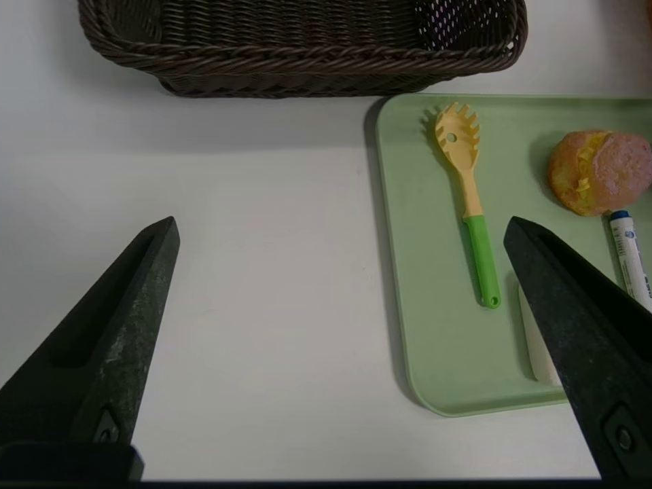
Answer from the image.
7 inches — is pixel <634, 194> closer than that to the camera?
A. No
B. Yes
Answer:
A.
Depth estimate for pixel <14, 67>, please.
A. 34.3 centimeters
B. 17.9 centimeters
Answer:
A.
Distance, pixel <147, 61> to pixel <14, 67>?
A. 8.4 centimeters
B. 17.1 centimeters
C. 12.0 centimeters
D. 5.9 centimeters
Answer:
B.
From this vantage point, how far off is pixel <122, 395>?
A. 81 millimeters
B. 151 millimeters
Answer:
A.
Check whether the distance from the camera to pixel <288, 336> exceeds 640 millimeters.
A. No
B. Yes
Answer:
A.
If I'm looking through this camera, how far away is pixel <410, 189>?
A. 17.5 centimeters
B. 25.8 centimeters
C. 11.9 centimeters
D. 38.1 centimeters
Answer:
D.
